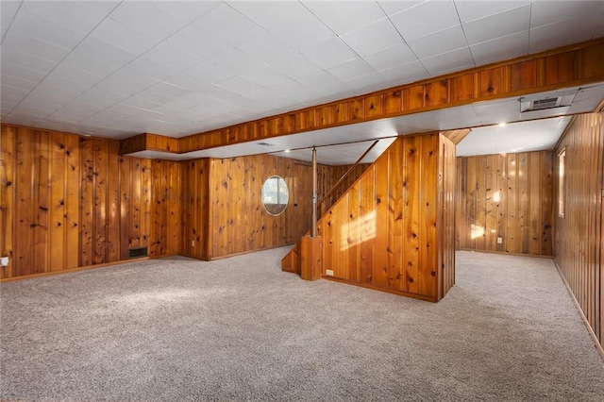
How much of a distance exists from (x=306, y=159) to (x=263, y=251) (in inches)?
107

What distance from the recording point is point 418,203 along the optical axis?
12.0ft

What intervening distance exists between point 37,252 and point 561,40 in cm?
669

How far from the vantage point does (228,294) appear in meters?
3.69

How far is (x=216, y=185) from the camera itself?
5941 mm

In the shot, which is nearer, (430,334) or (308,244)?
(430,334)

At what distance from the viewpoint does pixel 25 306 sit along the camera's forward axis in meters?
3.26

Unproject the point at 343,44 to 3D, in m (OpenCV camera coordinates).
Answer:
(0.29, -1.11, 2.04)

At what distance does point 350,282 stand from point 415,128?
7.48 ft

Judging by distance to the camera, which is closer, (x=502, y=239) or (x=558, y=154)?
(x=558, y=154)

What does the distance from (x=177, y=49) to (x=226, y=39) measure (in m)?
0.43

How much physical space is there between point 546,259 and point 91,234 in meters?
8.69

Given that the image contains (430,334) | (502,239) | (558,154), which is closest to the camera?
(430,334)

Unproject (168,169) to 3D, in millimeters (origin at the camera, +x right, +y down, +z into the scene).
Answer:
(-2894, -685, 6238)

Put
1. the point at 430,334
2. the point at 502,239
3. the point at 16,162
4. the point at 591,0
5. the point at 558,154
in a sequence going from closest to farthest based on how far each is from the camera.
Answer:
the point at 591,0, the point at 430,334, the point at 16,162, the point at 558,154, the point at 502,239

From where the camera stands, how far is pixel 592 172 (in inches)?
109

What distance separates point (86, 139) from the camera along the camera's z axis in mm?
5059

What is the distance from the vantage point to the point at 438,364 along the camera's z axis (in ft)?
7.04

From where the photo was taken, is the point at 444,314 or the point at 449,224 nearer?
the point at 444,314

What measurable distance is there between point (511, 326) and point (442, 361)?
115 centimetres

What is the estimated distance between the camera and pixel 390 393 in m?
1.82

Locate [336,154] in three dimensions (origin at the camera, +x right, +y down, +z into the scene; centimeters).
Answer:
(80, -108, 666)

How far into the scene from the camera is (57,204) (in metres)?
4.73
